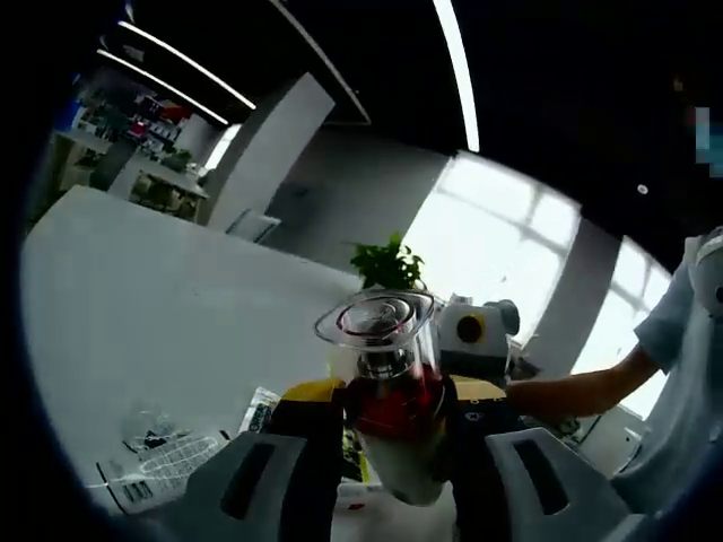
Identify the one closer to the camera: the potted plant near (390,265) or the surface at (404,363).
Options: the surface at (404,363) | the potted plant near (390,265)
the surface at (404,363)
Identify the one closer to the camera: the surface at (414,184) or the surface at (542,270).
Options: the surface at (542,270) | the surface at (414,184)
the surface at (542,270)
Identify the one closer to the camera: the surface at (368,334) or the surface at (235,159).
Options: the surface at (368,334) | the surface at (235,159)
the surface at (368,334)
